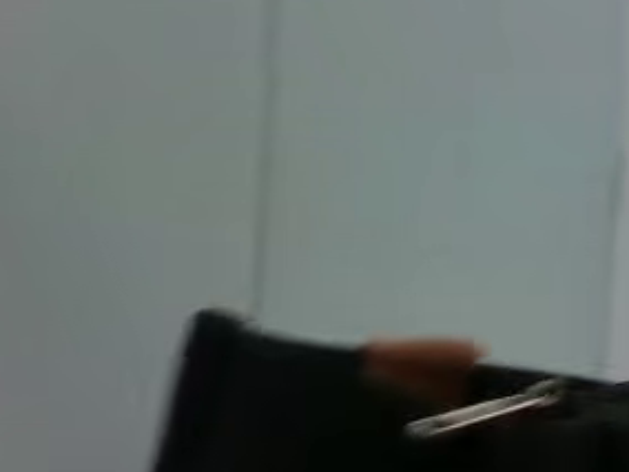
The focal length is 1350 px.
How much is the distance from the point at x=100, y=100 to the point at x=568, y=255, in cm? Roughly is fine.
About 46 centimeters apart.
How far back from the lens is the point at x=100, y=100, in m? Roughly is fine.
Its depth is about 0.65 meters.
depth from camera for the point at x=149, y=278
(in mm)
Roughly 687 millimeters.
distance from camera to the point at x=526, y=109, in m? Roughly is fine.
The point at x=526, y=109 sits about 0.94 meters away.
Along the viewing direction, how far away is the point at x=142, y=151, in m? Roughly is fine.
About 0.67 meters from the camera.
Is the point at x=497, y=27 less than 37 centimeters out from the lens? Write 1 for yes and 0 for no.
0
